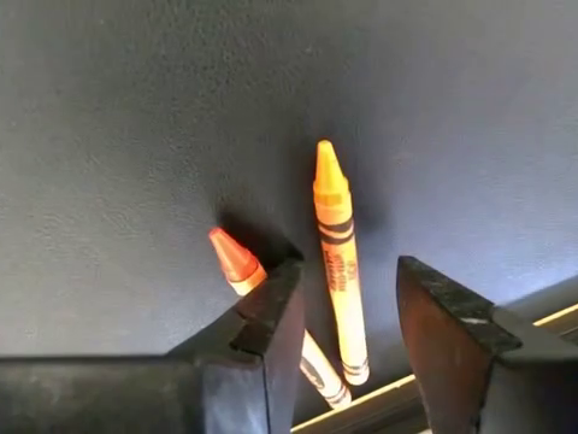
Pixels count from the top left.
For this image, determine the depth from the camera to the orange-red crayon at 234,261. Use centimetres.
9.7 cm
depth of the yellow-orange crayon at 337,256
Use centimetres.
10.1 cm
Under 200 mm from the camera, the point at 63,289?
Yep
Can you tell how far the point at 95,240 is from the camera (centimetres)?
9.5 cm
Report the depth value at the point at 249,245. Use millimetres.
103 mm
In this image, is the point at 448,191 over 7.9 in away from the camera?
Nope
